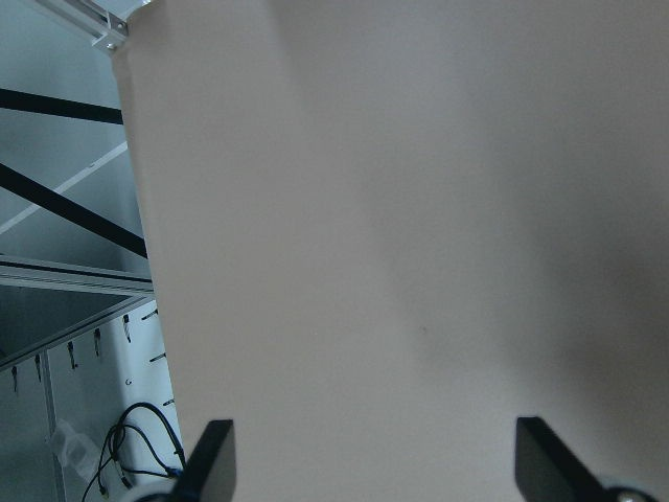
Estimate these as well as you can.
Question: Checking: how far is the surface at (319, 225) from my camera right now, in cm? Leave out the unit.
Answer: 42.2

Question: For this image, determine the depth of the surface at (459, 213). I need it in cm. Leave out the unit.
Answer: 36.8

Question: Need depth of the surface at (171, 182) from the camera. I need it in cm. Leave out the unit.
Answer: 51.3

